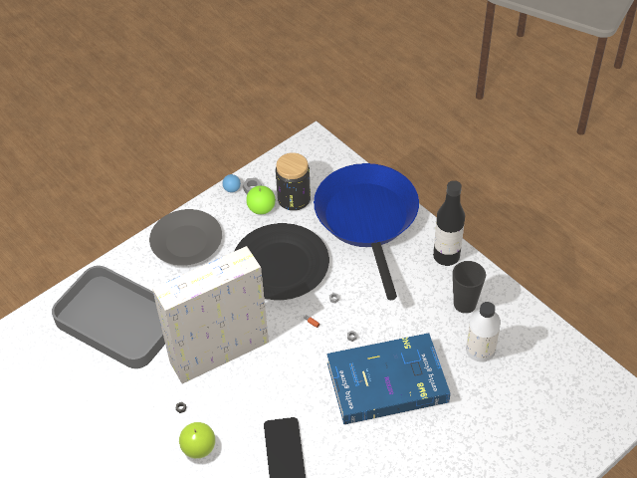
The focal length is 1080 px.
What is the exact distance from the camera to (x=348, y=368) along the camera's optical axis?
2.195 metres

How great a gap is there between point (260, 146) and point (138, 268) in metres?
1.386

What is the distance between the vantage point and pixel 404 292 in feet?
7.734

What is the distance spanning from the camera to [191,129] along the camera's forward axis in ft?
12.438

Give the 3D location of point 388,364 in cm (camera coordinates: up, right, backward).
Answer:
(-25.5, 14.2, -219.9)

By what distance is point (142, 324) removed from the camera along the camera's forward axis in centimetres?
231.6

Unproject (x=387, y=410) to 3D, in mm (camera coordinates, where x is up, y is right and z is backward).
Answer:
(-341, 137, -2150)

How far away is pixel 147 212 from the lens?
139.94 inches

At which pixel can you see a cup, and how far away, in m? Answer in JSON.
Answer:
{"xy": [467, 285], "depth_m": 2.321}

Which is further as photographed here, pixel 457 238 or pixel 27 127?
pixel 27 127

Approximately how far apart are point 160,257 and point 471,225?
137.2 cm

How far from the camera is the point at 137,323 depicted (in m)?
2.318

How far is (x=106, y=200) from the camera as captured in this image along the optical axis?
11.783 feet

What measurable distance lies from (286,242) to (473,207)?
1239 millimetres

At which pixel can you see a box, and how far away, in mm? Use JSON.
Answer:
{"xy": [212, 314], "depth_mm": 2105}

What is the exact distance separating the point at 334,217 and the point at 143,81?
169.6cm

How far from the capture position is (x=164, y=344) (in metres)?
2.283

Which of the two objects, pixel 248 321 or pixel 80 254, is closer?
pixel 248 321

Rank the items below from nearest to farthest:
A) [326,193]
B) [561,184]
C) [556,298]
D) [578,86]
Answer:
[326,193] → [556,298] → [561,184] → [578,86]
